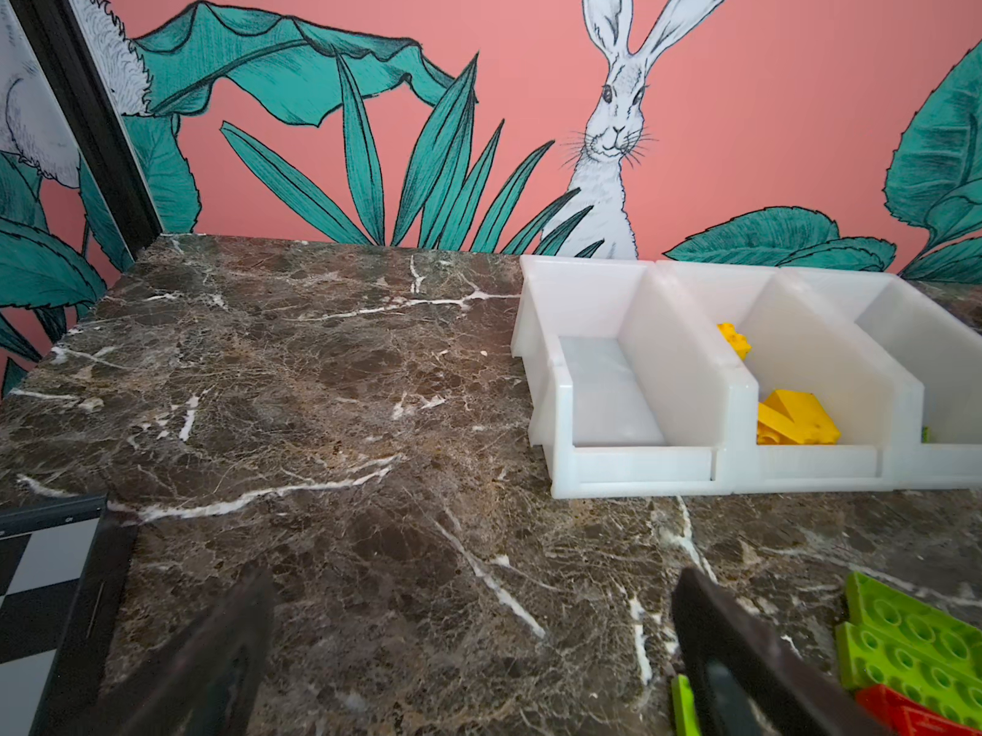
Someone told to hand over the left one of the green brick @ 944,642 and the yellow lego @ 793,417, as seen in this photo, gives the green brick @ 944,642. Was that wrong?
Yes.
Treated as a south-up map, would the yellow lego @ 793,417 lie to the south of the green brick @ 944,642?
Yes.
If the image is given a quarter turn clockwise, would the yellow lego @ 793,417 end up above or below the green brick @ 944,642?
Above.
